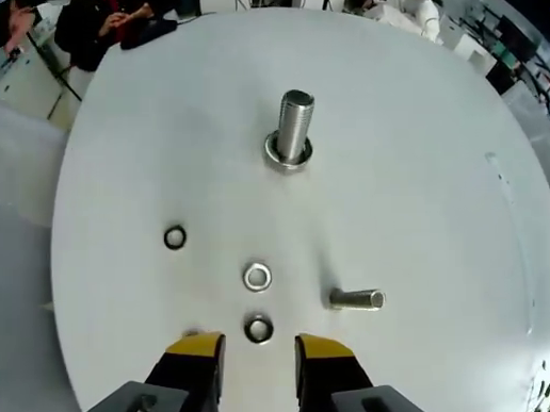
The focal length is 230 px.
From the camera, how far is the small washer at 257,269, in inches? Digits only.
5.9

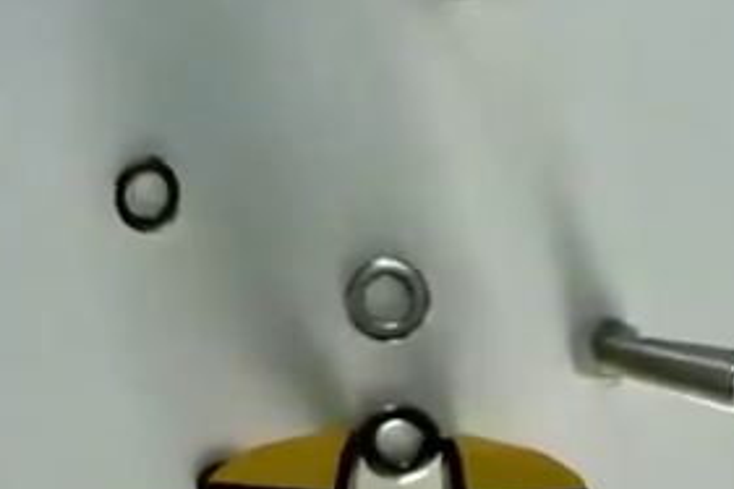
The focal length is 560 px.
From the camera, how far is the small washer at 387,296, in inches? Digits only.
5.0

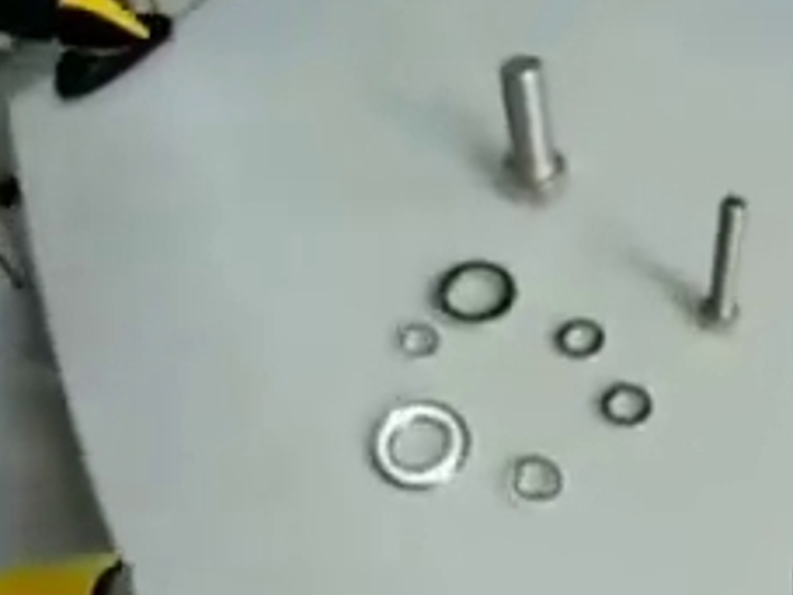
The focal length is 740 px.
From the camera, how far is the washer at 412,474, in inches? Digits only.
9.8

